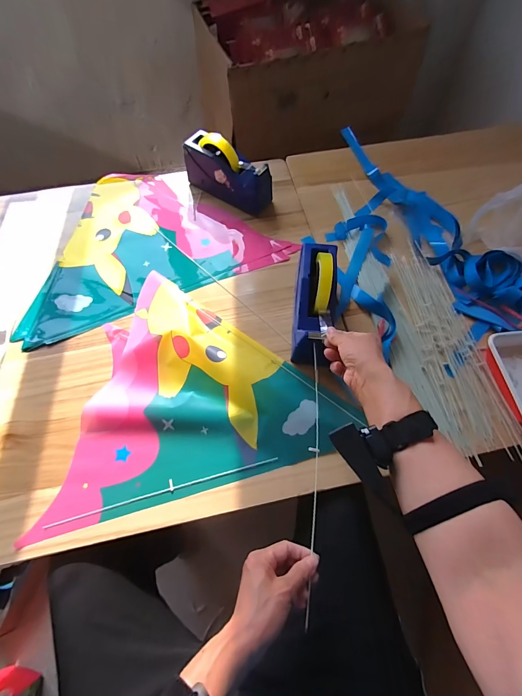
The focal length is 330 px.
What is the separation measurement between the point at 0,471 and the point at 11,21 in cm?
144.9

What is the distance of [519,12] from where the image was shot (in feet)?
3.320

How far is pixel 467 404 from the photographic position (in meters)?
0.557

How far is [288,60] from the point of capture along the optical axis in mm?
886

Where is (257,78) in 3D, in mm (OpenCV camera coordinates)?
(-9, -746, 905)

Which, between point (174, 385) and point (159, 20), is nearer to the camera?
point (174, 385)

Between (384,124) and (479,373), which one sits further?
(384,124)

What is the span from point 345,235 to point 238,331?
0.334 m

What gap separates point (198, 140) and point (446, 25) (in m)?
1.173

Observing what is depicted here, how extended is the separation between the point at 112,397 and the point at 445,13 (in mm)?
1683

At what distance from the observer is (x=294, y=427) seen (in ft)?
1.724

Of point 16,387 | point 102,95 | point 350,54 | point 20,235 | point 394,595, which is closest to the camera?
point 394,595

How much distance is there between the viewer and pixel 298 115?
99.7 centimetres

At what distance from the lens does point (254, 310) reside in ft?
2.108

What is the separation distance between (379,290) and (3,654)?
1297 mm

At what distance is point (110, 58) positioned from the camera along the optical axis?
3.985 ft

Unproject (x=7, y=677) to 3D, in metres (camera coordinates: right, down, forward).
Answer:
(-0.572, 0.743, 0.737)

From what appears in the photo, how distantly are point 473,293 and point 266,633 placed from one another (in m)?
0.653

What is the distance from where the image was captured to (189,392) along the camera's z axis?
1.803 ft

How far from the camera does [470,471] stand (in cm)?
28.4

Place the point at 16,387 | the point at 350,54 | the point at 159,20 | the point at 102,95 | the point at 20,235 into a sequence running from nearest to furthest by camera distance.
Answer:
the point at 16,387 → the point at 20,235 → the point at 350,54 → the point at 159,20 → the point at 102,95

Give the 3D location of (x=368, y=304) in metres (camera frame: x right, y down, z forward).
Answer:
(0.206, -0.083, 0.630)

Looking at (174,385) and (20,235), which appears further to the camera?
(20,235)
